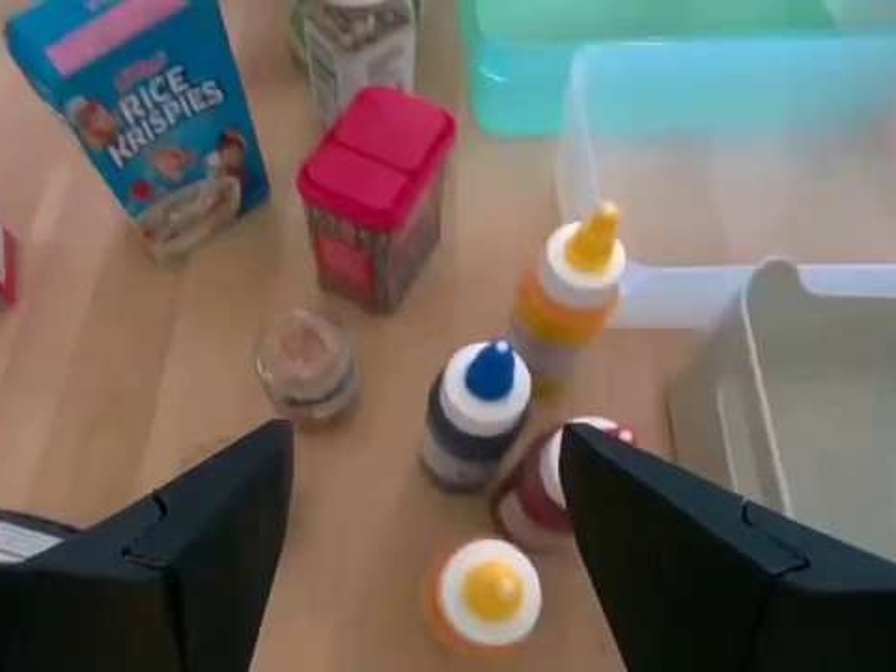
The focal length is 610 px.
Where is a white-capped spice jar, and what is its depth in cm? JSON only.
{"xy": [361, 30], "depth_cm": 27.6}
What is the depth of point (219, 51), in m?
0.248
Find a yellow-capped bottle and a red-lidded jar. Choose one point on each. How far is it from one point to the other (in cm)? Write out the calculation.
Yellow-capped bottle: at (570, 288), depth ~ 20.6 cm
Red-lidded jar: at (370, 178), depth ~ 24.2 cm
Gap across the image ~ 8.3 cm
Depth gap = 24.2 - 20.6 = 3.6 cm
Straight-line distance = sqrt(gap across the image**2 + depth gap**2) = sqrt(8.3**2 + 3.6**2) = 9.0 cm
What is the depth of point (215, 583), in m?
0.069
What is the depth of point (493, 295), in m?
0.311
